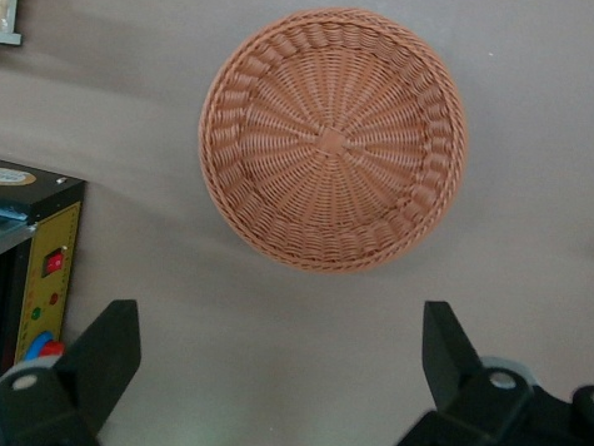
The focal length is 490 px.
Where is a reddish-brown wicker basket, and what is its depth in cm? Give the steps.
Pixel: (333, 137)
Edge pixels: (200, 140), (465, 140)
Apparent size = 465 - 200 = 265 px
Real size ~ 29.0 cm
Depth = focal length * real size / apparent size = 490 * 29.0 / 265 = 53.6 cm
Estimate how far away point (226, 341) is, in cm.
63.0
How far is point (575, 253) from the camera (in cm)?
60.3
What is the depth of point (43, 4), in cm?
56.6
